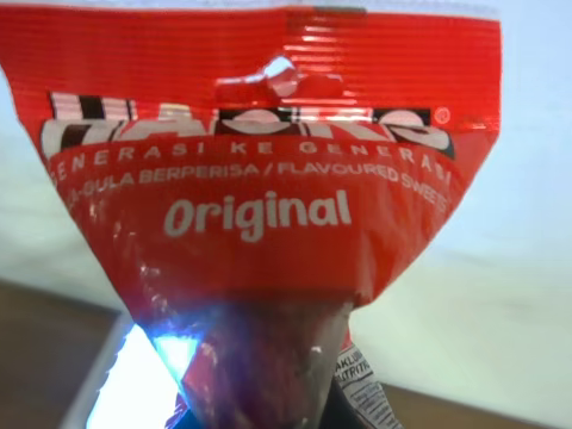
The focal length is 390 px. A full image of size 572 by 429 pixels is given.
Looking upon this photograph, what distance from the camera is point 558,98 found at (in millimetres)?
168

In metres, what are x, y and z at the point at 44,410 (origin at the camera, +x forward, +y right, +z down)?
(0.246, -0.159, 0.129)

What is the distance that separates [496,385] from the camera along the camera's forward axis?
0.270 metres

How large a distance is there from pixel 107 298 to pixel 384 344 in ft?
0.734

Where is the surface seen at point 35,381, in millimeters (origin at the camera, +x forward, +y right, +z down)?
(261, -176, 117)

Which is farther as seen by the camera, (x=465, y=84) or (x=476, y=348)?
(x=476, y=348)

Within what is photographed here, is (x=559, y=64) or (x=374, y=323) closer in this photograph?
(x=559, y=64)

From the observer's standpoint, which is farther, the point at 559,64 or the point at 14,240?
the point at 14,240

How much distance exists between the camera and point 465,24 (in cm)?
11.8

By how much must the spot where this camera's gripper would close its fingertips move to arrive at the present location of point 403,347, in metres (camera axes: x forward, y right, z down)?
(0.176, 0.085, 0.057)

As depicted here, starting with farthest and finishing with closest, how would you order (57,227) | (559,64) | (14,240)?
(14,240) > (57,227) > (559,64)

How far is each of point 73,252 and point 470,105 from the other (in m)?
0.295

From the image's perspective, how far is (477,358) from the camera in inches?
10.25

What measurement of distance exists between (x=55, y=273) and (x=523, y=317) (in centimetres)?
35.0

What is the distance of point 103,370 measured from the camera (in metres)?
0.271

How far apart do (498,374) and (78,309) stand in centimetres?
32.2

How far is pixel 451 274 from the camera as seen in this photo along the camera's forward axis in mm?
229

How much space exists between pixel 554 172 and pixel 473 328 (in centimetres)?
11.1

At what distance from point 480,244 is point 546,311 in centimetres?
6.1

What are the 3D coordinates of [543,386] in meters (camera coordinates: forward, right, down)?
(0.261, 0.170, 0.114)

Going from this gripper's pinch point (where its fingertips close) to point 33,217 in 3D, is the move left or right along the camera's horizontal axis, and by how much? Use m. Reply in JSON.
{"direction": "left", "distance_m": 0.191}

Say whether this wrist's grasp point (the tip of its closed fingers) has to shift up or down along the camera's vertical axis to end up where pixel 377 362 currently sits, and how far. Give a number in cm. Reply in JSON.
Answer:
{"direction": "down", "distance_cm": 7.4}

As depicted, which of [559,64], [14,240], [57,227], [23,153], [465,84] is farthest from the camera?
[14,240]

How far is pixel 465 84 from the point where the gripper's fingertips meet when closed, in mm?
100

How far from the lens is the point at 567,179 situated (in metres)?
0.185

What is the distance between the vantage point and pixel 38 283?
0.331 meters

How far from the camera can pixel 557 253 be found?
0.678 feet
